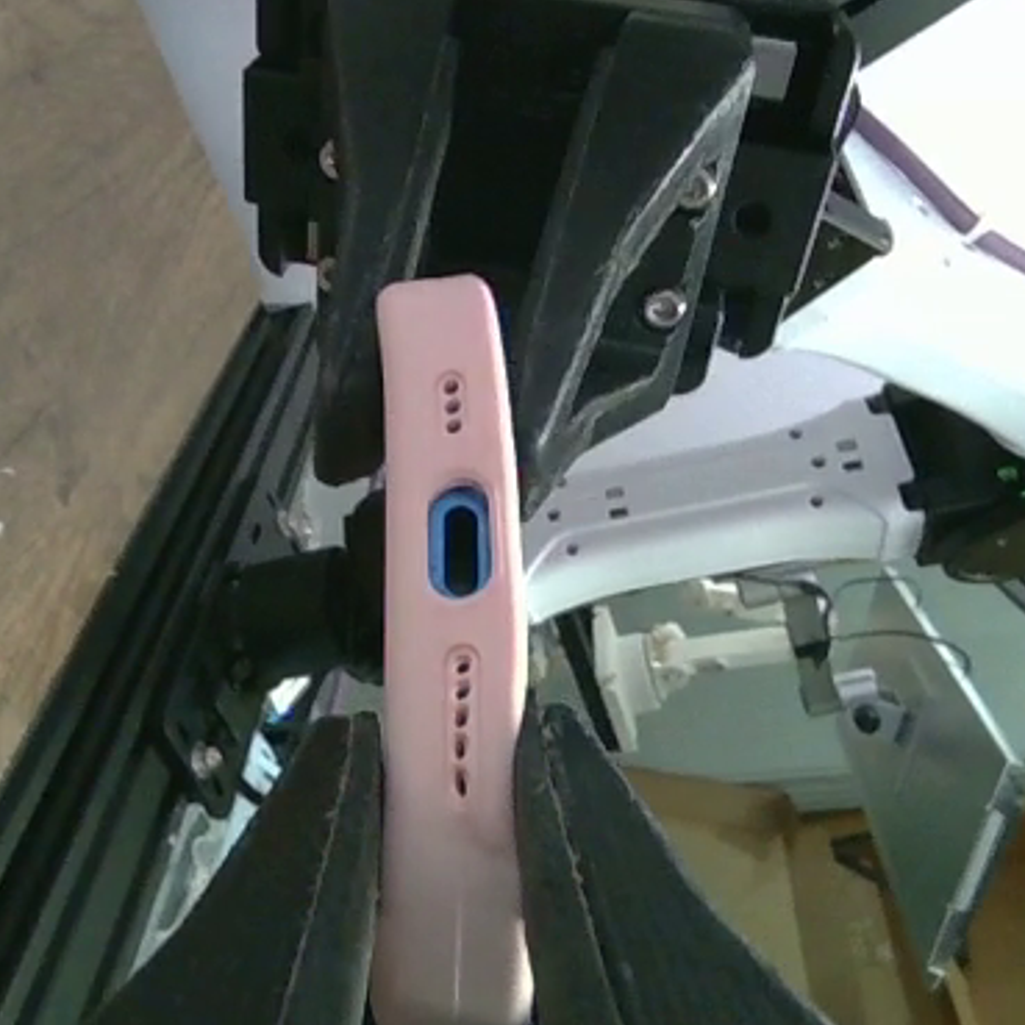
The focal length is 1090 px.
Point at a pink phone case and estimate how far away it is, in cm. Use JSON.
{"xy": [448, 962], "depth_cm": 7.9}
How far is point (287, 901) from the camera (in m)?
0.061
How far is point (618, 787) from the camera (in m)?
0.075
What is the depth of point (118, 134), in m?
0.600
